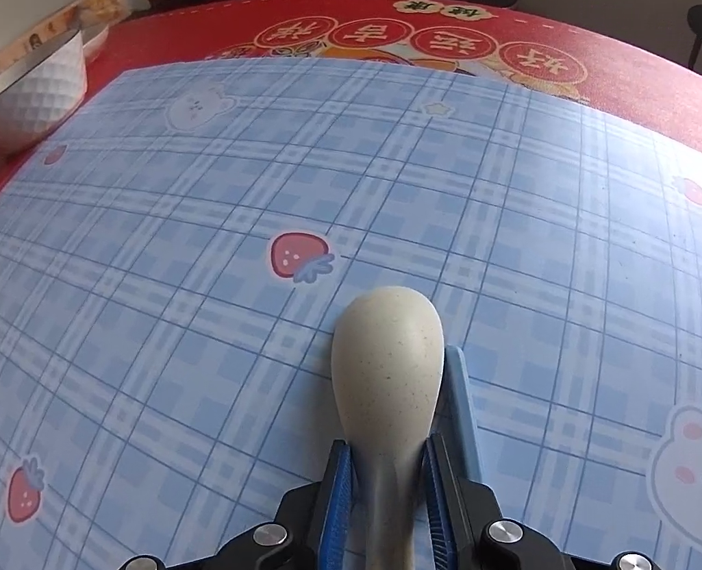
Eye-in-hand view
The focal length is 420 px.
The estimated depth of point (609,35) from the camera is 80.2 centimeters.
The distance between the lens and the spoon at (386,365) is 11.9 centimeters.
The range from the camera to the desk at (564,227) is 17.0 centimeters.
A straight line from the desk at (564,227) to the spoon at (386,365) would be 11.0 centimeters long.
Seen from the camera, the tabletop at (631,83) lies further off than the blue chopstick at (461,398) by about 13.6 centimeters.
As far as I can tell, point (698,238) is 16.3 centimeters from the camera.
From the lens, point (200,207) is about 20.0 centimeters away.
From the lens, point (457,59) is about 27.9 centimeters away.
